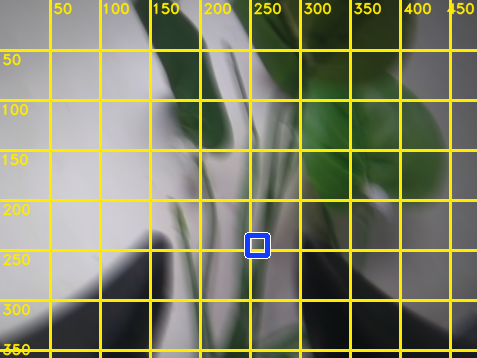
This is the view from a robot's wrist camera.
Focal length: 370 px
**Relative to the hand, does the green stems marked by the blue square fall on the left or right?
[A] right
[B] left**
A

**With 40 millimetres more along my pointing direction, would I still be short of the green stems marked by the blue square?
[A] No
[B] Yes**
B

